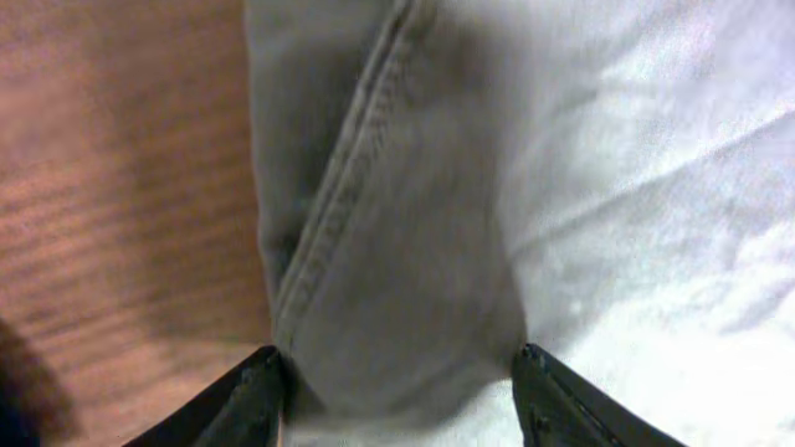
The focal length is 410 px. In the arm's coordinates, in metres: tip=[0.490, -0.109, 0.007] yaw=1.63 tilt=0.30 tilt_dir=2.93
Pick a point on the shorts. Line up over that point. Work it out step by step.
Shorts: at (410, 248)
Where the gripper would land: (393, 345)
Gap right in the picture ≈ 0.005 m
Gap up in the picture ≈ 0.026 m
Picture right, in the arm's axes = (cos(yaw), sin(yaw)) = (cos(1.63), sin(1.63)) = (-0.059, 0.998)
Picture up, in the arm's axes = (-sin(yaw), cos(yaw)) = (-0.998, -0.059)
Move = gap right · picture right + gap up · picture up = 0.005 · (-0.059, 0.998) + 0.026 · (-0.998, -0.059) = (-0.026, 0.003) m
New position = tip + move = (0.490, -0.109) + (-0.026, 0.003) = (0.464, -0.106) m
Distance to move = √((-0.026)² + 0.003²) = 0.026 m
Lined up before moving (within 0.02 m)? 0.026 ≥ 0.02, so no
